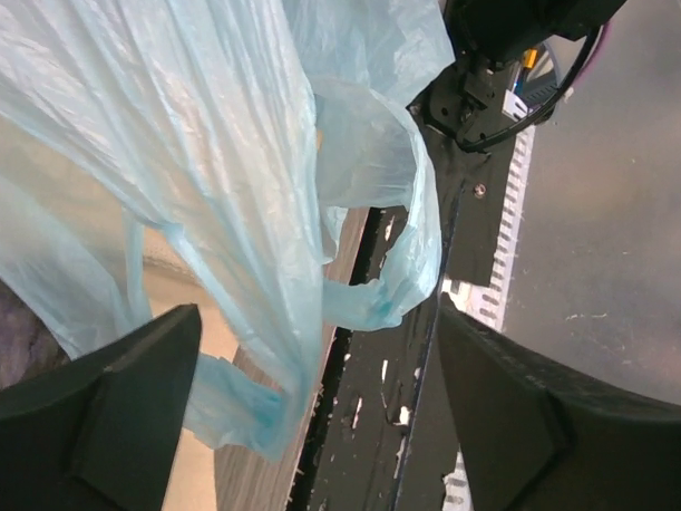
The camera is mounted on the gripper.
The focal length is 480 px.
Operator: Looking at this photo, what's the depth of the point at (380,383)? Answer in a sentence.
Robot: In this image, the depth of the point at (380,383) is roughly 31.1cm.
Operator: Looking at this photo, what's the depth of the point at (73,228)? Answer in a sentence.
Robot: In this image, the depth of the point at (73,228) is roughly 15.1cm.
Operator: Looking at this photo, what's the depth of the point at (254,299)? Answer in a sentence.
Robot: In this image, the depth of the point at (254,299) is roughly 12.9cm.
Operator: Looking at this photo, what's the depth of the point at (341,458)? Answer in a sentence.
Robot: In this image, the depth of the point at (341,458) is roughly 29.1cm.
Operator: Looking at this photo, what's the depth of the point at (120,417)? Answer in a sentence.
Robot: In this image, the depth of the point at (120,417) is roughly 9.0cm.
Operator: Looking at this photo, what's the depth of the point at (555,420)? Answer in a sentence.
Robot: In this image, the depth of the point at (555,420) is roughly 7.5cm.
